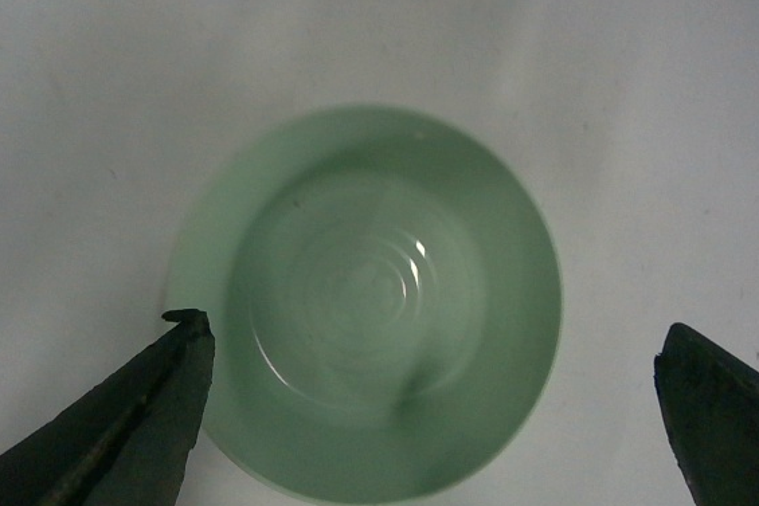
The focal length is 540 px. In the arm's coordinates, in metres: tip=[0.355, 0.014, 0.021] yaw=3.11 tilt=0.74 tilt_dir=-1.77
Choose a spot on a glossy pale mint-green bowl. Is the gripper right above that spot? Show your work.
Glossy pale mint-green bowl: pixel (368, 262)
Going straight down, the gripper lands at: (376, 329)
Offset right in the image ≈ -0.004 m
Offset up in the image ≈ 0.024 m
Image right, in the arm's axes = (cos(yaw), sin(yaw)) = (cos(3.11), sin(3.11)) = (-1.000, 0.032)
Image up, in the arm's axes = (-sin(yaw), cos(yaw)) = (-0.032, -1.000)
Move = offset right × image right + offset up × image up = -0.004 × (-1.000, 0.032) + 0.024 × (-0.032, -1.000) = (0.003, -0.024) m
New position = tip + move = (0.355, 0.014) + (0.003, -0.024) = (0.358, -0.010) m
Distance to move = √(0.003² + (-0.024)²) = 0.024 m
Lined up (within 0.02 m)? 0.024 ≥ 0.02, so no
